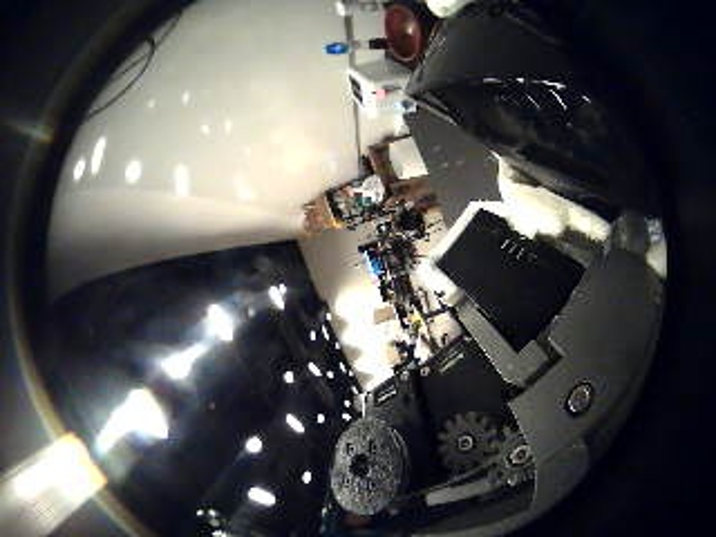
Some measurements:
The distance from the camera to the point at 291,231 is 454 centimetres.
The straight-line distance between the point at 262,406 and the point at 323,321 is 357 centimetres.
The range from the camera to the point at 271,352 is 349 centimetres.
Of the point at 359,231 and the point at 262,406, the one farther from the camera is the point at 359,231.
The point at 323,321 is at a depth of 592 centimetres.
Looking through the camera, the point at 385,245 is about 491 centimetres away.
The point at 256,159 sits 99 centimetres from the camera.
